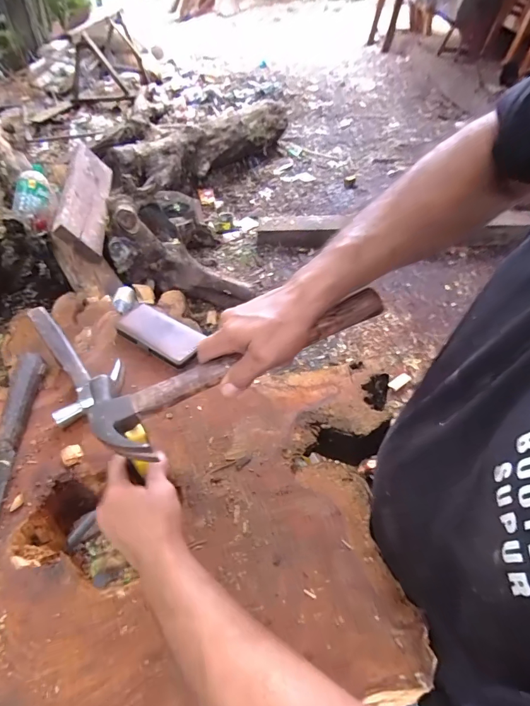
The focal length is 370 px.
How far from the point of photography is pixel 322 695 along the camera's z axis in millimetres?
218

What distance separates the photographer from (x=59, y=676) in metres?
0.323

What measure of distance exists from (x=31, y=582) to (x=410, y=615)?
41.0 cm

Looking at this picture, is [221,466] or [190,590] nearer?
[190,590]

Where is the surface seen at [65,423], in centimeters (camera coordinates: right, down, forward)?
(-29.6, 10.4, 50.7)

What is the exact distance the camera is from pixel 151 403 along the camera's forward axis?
1.231 ft

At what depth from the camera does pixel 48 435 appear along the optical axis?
1.667ft

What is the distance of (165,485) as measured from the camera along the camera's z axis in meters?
0.400

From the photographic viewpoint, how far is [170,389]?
0.383 metres

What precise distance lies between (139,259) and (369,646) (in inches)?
68.86

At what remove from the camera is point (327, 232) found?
8.171 feet

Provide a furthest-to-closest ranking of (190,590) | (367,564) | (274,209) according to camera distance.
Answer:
(274,209) → (367,564) → (190,590)

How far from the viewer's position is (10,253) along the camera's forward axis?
5.453 ft

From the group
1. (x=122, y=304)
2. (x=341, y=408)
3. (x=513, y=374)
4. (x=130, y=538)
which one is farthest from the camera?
(x=122, y=304)

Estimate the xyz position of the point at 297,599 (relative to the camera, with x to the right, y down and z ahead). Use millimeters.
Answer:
(31, 264, 392)

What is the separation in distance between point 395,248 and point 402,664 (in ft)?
1.298

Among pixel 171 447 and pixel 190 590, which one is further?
pixel 171 447

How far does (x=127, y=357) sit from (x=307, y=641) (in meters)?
0.464

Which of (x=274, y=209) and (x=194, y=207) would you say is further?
(x=274, y=209)

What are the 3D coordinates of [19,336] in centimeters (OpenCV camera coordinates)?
(-112.1, -7.3, 156.0)

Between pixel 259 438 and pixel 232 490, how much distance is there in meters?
0.085

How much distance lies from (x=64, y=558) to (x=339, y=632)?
1.048ft

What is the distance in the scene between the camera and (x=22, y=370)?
1.777ft
